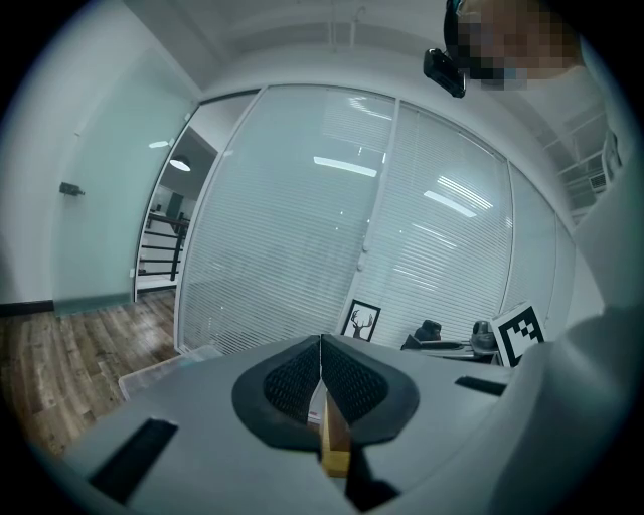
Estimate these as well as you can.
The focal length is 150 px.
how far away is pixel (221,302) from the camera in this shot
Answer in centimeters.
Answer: About 85.2 cm.
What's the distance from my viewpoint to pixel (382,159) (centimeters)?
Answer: Roughly 76.5 cm from the viewpoint.
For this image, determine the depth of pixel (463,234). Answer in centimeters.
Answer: Its depth is about 70.9 cm.
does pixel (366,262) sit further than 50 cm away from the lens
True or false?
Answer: True
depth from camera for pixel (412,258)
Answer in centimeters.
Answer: Somewhere near 74.0 cm.
